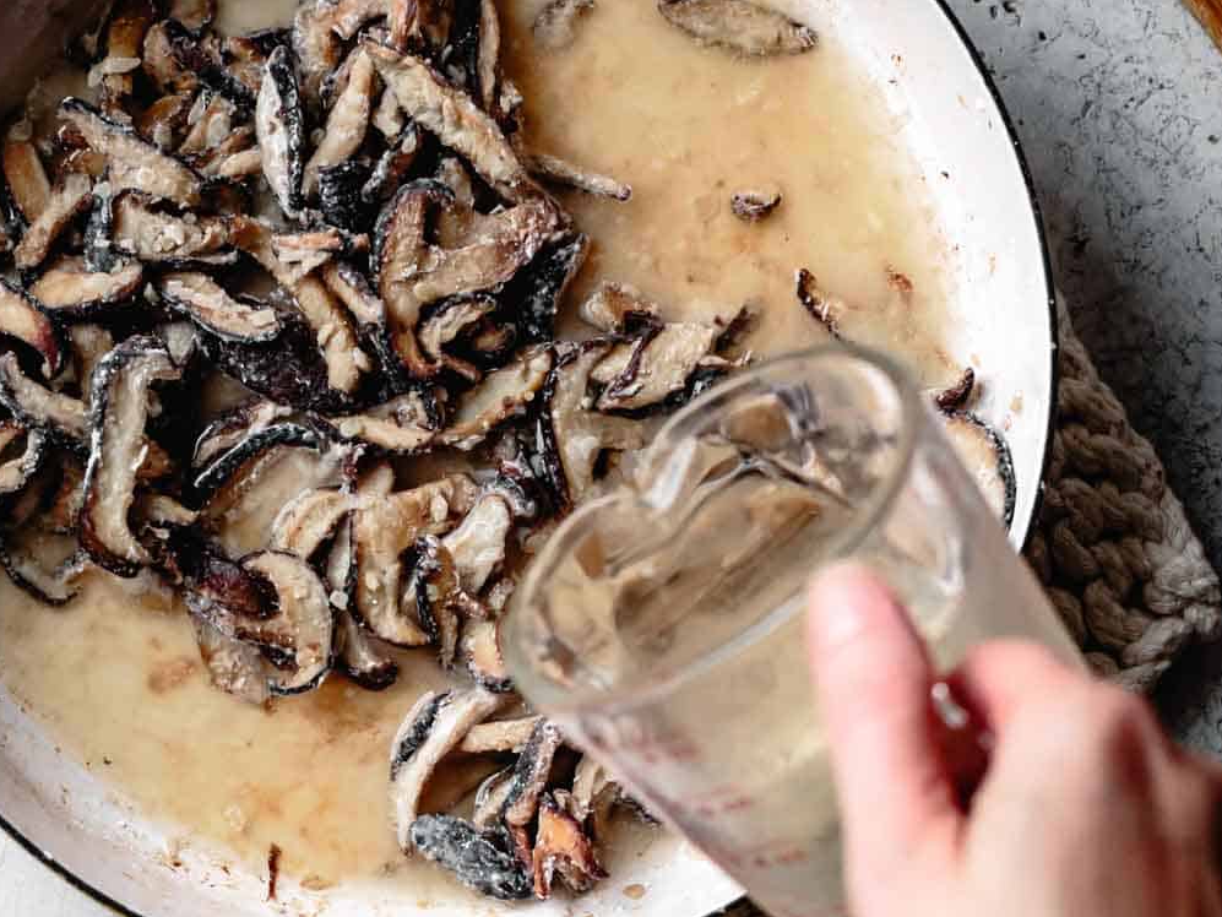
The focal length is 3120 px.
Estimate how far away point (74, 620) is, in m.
0.690
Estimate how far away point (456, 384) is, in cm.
68.3
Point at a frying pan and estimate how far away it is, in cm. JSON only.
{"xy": [94, 835], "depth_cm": 68.1}
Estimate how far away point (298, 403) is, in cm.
68.4
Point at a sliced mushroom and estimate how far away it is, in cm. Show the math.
Position in the image: (120, 451)
Edges: (104, 566), (136, 337)
Span in pixels = sqrt((136 - 104)^2 + (566 - 337)^2) = 231 px
Physical span: about 5.0 cm
Depth = focal length * physical span / span in pixels = 3120 * 5.0 / 231 = 67.5 cm
